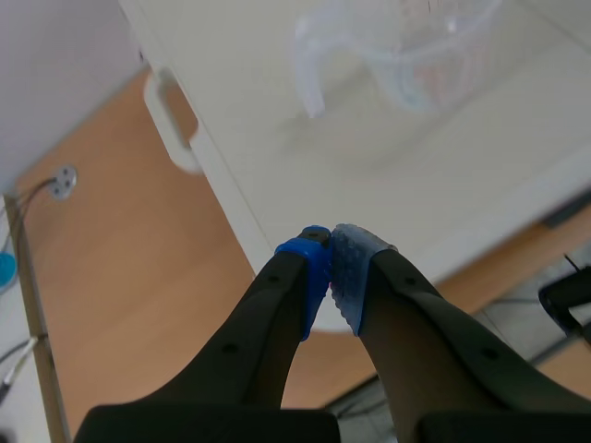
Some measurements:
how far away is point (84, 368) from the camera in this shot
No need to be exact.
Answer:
0.57 m
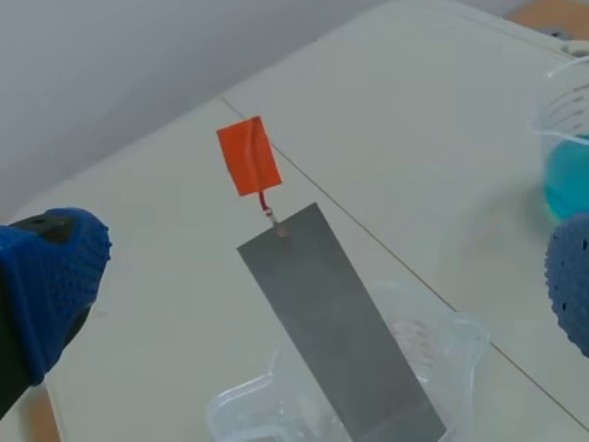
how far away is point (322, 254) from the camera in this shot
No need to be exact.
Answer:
0.27 m
